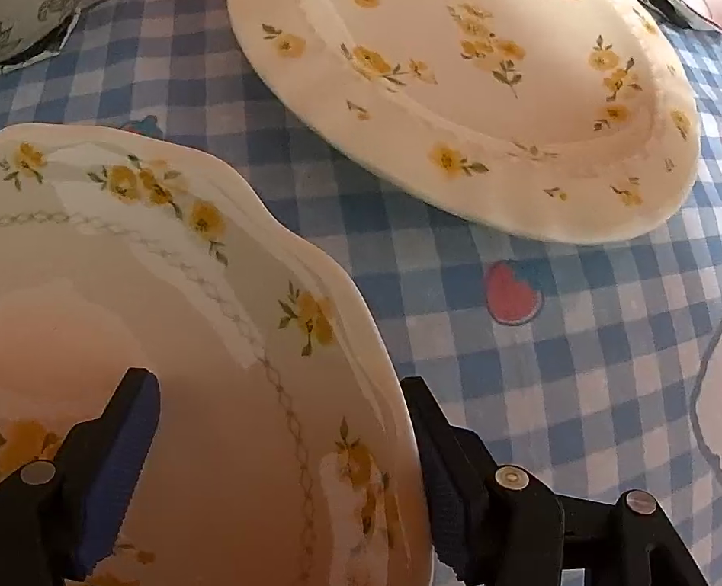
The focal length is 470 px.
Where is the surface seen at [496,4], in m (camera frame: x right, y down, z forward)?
(0.071, -0.133, 0.186)

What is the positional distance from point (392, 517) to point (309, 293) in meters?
0.05

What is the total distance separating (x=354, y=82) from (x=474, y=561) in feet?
0.40

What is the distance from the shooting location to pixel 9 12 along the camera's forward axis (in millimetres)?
102

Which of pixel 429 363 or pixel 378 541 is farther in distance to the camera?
pixel 429 363

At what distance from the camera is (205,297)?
11.5 centimetres

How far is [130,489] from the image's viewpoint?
8.3cm

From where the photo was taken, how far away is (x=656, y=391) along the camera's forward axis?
15.2cm

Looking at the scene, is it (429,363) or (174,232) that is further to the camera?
(429,363)

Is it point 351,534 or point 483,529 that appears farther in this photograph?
point 351,534

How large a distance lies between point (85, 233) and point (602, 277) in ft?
0.58

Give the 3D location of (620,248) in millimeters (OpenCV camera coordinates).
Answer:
(104, -16, 166)

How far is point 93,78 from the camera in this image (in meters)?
0.15

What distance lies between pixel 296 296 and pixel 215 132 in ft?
0.27

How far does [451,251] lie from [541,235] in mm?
37

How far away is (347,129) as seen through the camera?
0.12m

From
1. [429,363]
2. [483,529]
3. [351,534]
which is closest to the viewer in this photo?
[483,529]

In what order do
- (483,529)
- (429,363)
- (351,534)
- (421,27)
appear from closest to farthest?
(483,529)
(351,534)
(429,363)
(421,27)

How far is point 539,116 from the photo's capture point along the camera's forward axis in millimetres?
168

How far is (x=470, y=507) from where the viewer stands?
7.5 cm

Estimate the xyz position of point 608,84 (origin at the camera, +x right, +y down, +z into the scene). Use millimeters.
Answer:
(114, -88, 173)

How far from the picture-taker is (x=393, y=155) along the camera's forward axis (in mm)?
119
